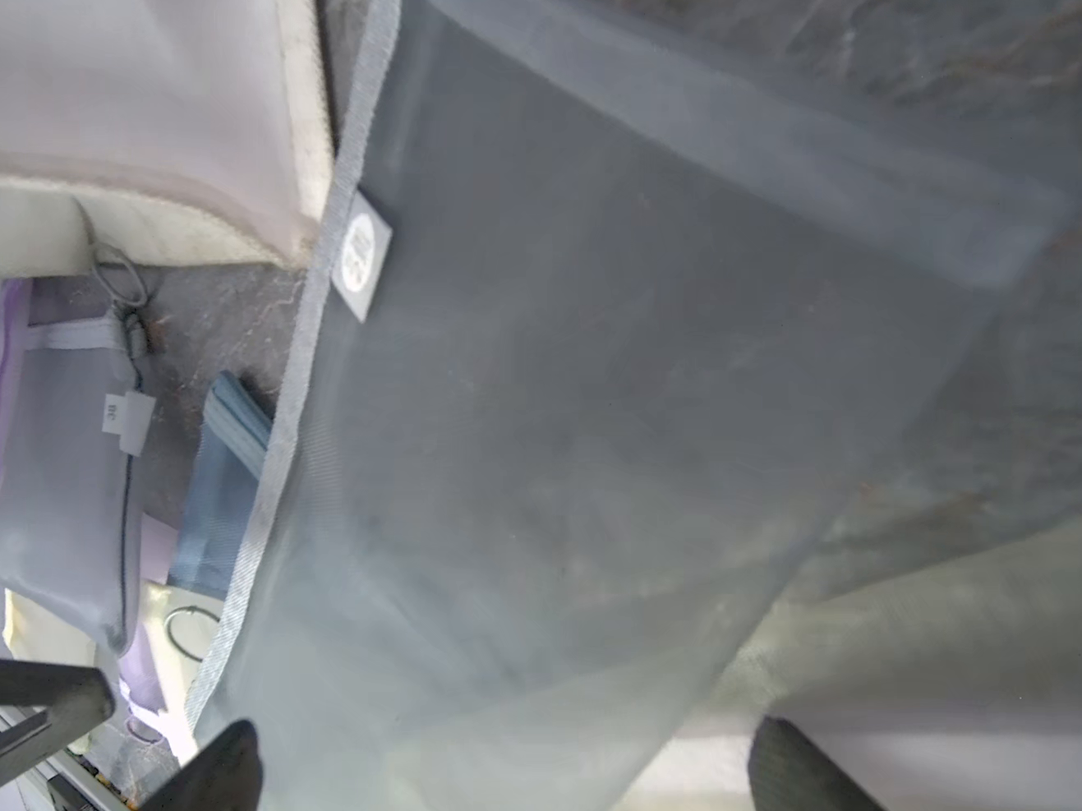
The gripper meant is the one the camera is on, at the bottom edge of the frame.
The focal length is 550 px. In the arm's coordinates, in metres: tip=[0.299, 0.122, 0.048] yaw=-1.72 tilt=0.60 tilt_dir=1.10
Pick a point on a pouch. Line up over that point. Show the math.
Pouch: at (608, 477)
Where the gripper would land: (599, 638)
Gap right in the image ≈ 0.000 m
Gap up in the image ≈ 0.036 m
Image right, in the arm's axes = (cos(yaw), sin(yaw)) = (cos(-1.72), sin(-1.72)) = (-0.149, -0.989)
Image up, in the arm's axes = (-sin(yaw), cos(yaw)) = (0.989, -0.149)
Move = gap right · image right + gap up · image up = 0.000 · (-0.149, -0.989) + 0.036 · (0.989, -0.149) = (0.036, -0.005) m
New position = tip + move = (0.299, 0.122) + (0.036, -0.005) = (0.335, 0.117) m
Distance to move = √(0.036² + (-0.005)²) = 0.036 m
Lined up to begin with (within 0.02 m)? 0.036 ≥ 0.02, so no
